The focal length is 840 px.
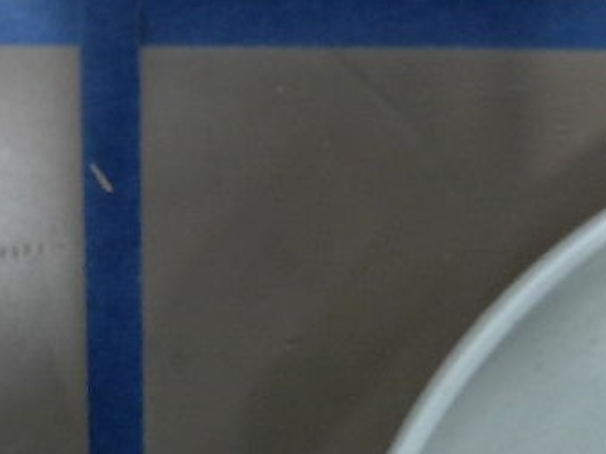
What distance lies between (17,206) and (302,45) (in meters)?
0.056

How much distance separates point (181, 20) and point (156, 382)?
6.4 cm

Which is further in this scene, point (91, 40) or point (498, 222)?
point (498, 222)

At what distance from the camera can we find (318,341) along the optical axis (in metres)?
0.155

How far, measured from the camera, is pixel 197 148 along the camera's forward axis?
0.473 ft

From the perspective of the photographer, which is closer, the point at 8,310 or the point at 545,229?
the point at 8,310

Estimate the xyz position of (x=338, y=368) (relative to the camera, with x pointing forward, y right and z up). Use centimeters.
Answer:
(15.7, 0.7, -2.7)

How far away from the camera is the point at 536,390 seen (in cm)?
16.2

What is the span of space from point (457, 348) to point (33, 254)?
0.264ft

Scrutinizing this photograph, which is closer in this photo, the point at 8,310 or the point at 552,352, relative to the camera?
the point at 8,310

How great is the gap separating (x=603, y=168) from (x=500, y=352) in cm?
4.0

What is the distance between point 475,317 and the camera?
0.533 feet

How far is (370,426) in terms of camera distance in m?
0.161

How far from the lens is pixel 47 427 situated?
14.6 centimetres

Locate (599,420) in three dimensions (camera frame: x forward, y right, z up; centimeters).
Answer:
(16.7, 5.8, -3.8)

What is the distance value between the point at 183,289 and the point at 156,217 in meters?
0.014

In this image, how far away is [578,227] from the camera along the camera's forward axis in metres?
0.164

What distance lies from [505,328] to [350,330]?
0.095ft

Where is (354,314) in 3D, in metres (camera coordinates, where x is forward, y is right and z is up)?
(0.156, 0.010, -0.016)

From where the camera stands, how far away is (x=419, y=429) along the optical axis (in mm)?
160

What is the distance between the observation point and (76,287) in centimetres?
14.3
